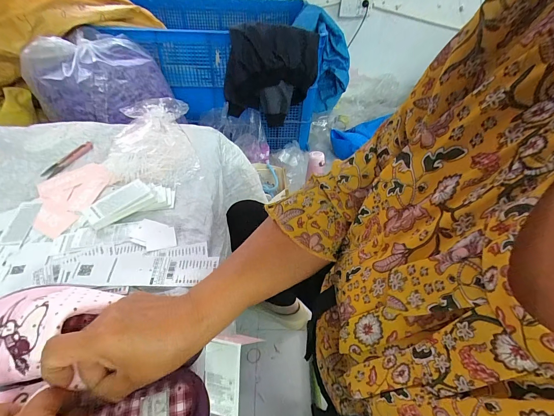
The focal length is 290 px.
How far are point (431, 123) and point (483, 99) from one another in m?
0.034

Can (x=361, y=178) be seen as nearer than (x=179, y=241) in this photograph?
Yes

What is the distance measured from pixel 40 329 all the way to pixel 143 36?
106.3cm

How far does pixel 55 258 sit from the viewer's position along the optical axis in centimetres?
39.5

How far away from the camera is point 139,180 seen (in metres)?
0.472

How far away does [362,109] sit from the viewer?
180.2 cm

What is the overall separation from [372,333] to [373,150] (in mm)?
163

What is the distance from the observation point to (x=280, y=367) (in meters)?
0.793

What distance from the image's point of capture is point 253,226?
0.617 meters

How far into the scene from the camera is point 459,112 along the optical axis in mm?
191

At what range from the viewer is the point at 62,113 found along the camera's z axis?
94.5 cm

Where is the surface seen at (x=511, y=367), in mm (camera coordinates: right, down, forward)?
(117, 80, 146)

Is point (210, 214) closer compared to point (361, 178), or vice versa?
point (361, 178)

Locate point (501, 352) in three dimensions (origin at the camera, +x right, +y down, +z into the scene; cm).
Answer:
(11.5, 7.4, 15.0)

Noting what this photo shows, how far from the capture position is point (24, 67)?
85.5cm

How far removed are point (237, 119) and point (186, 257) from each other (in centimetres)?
97.9

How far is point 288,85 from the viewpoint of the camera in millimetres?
1165

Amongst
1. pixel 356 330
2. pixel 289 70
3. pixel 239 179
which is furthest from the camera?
pixel 289 70

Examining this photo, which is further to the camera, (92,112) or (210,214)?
(92,112)

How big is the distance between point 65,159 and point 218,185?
288mm

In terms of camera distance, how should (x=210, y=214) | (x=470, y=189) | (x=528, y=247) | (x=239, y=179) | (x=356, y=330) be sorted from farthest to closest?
(x=239, y=179) → (x=210, y=214) → (x=356, y=330) → (x=470, y=189) → (x=528, y=247)

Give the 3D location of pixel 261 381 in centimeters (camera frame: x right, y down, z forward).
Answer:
(-4.1, 45.2, 76.4)

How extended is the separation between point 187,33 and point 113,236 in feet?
3.024
